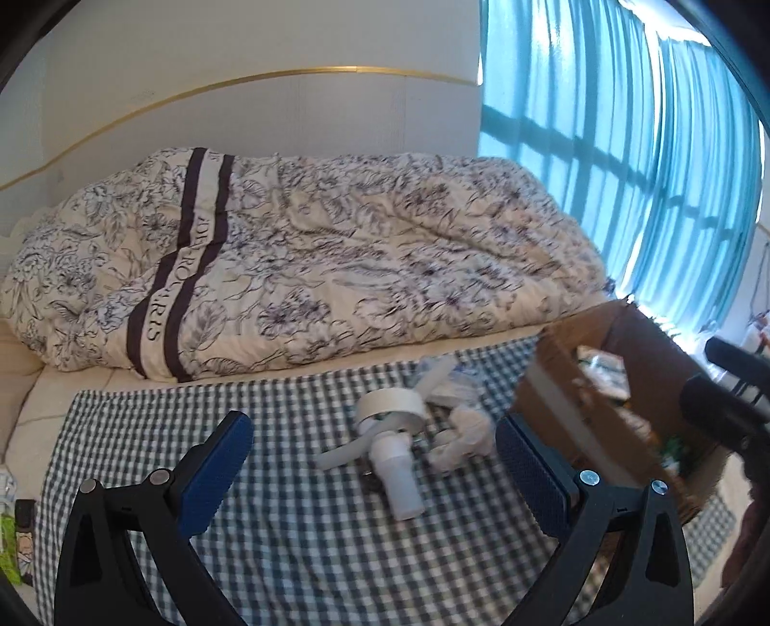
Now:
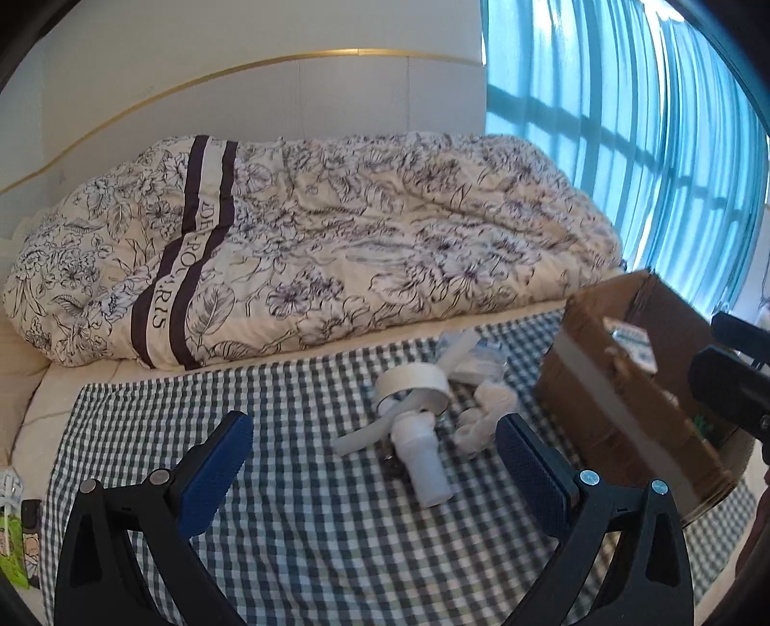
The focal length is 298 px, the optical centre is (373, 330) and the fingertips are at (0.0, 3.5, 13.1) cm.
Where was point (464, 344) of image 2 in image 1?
[442, 368]
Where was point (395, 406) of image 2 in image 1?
[375, 425]
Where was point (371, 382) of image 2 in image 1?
[354, 402]
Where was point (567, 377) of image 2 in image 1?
[538, 403]
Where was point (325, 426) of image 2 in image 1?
[309, 442]
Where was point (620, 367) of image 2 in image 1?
[585, 398]
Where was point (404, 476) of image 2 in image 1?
[381, 491]
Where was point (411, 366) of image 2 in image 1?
[391, 390]
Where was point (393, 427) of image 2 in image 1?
[372, 446]
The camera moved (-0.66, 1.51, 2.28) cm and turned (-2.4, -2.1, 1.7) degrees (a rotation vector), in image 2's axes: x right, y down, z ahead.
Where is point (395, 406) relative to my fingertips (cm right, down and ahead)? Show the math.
Same point in image 1: (375, 425)
Lens distortion: small
Corrected for the turn = (375, 425) rotated by (2.4, 2.1, -1.7) degrees = (388, 411)
Disparity in x = 388 - 395 = -7 px, too small to triangulate
Estimated depth ≈ 30.6 cm
Right of the camera ≈ 2.4 cm
Down from the camera ≈ 8.0 cm
From the fingertips = (right, down, depth) - fingertips = (2.4, 8.0, 30.6) - (0.0, 3.5, 13.1) = (2.4, 4.5, 17.5) cm
Between the fingers? no
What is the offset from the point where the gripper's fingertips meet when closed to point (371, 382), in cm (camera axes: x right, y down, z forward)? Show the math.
Same point in image 1: (354, 402)
Lens distortion: small
Corrected for the turn = (354, 402) rotated by (2.4, 2.1, -1.7) degrees = (367, 389)
Disparity in y = 389 - 382 = 7 px, too small to triangulate
Estimated depth ≈ 37.2 cm
Right of the camera = (x - centre x) × depth / focal length = (371 - 373) × 37.2 / 298 = -0.2 cm
Down from the camera = (y - centre y) × depth / focal length = (382 - 330) × 37.2 / 298 = 6.5 cm
From the fingertips = (right, down, depth) - fingertips = (-0.2, 6.5, 37.2) - (0.0, 3.5, 13.1) = (-0.2, 3.0, 24.1) cm
Between the fingers? no
